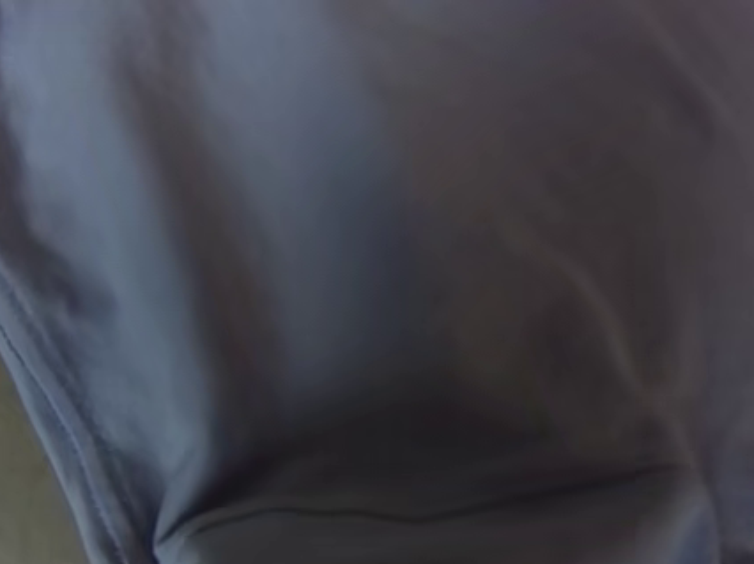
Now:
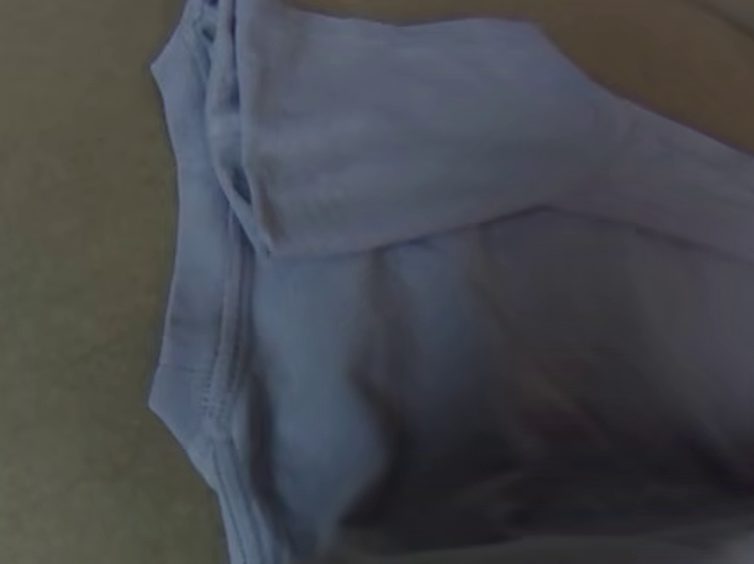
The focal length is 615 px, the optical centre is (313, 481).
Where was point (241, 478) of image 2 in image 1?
out of view
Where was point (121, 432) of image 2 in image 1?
out of view
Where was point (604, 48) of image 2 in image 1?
out of view
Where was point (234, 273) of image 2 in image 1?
out of view
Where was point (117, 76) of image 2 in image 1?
out of view
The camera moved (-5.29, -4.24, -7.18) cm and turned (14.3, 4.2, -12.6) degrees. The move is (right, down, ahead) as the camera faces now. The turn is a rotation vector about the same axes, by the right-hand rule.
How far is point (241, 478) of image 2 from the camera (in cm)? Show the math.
In image 1: out of view, so can't triangulate
Estimated depth: about 20.4 cm
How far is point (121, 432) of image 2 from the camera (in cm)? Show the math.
In image 1: out of view, so can't triangulate
Estimated depth: about 20.6 cm
